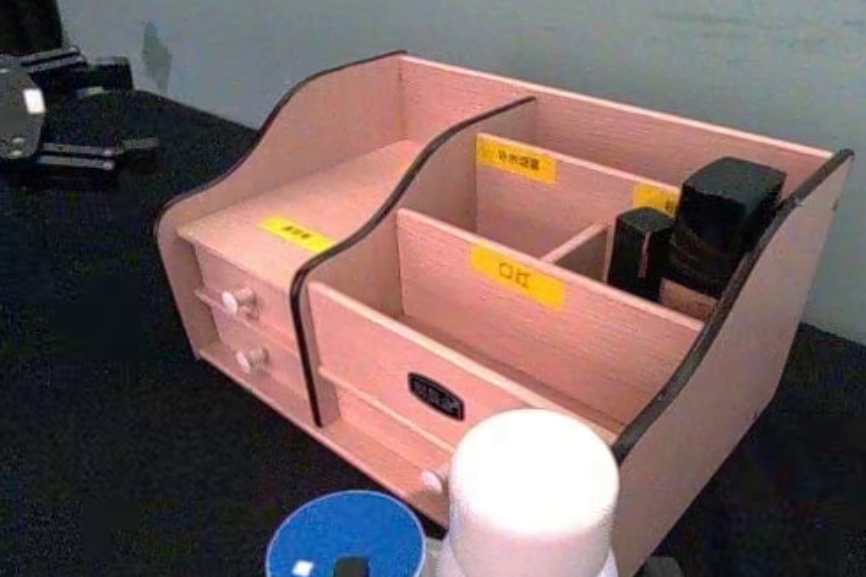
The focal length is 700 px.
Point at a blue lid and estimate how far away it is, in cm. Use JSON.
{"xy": [358, 523], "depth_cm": 24.5}
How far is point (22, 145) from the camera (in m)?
0.359
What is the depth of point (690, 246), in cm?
26.0
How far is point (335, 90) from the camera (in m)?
0.411
